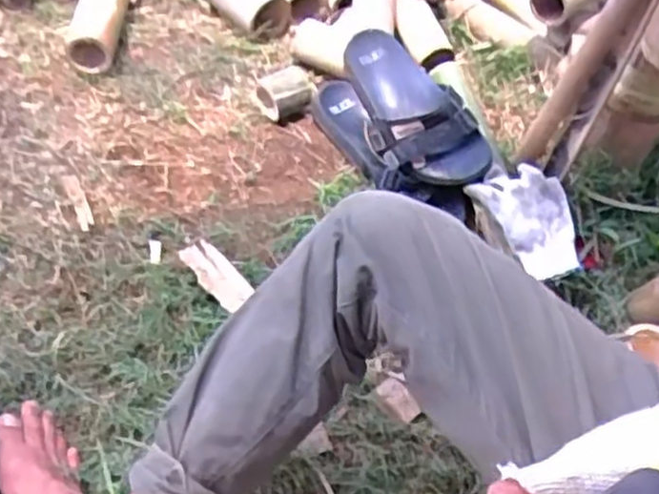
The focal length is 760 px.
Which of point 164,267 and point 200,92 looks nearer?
point 164,267

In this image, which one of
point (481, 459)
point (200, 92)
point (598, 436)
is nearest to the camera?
point (598, 436)

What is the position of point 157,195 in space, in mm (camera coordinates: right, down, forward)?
(-222, -66, 974)

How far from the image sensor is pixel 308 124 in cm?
107.2

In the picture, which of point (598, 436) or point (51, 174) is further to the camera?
point (51, 174)

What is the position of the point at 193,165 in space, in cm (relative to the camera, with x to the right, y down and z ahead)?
(-18.2, -10.9, 100.6)

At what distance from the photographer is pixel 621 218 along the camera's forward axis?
102.0 centimetres

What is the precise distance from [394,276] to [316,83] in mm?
580

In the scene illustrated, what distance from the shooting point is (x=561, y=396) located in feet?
1.930

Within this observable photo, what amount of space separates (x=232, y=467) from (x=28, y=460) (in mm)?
230

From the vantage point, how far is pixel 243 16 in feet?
4.129

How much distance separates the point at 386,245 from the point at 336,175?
0.385m

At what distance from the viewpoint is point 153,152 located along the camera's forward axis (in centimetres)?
101.6

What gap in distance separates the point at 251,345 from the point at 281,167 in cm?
39.9

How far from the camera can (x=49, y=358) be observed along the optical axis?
0.841 meters

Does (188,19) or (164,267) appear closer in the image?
(164,267)

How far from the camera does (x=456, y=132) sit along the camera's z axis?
38.88 inches

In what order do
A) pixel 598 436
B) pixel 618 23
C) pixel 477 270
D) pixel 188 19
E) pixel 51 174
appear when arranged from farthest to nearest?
1. pixel 188 19
2. pixel 51 174
3. pixel 618 23
4. pixel 477 270
5. pixel 598 436

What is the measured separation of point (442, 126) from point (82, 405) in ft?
1.828

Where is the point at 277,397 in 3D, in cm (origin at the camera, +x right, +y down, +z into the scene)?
(-4.6, 12.9, 65.4)

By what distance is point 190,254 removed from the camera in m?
0.898

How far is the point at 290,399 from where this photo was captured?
65.7 centimetres

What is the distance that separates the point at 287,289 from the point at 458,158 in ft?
1.288
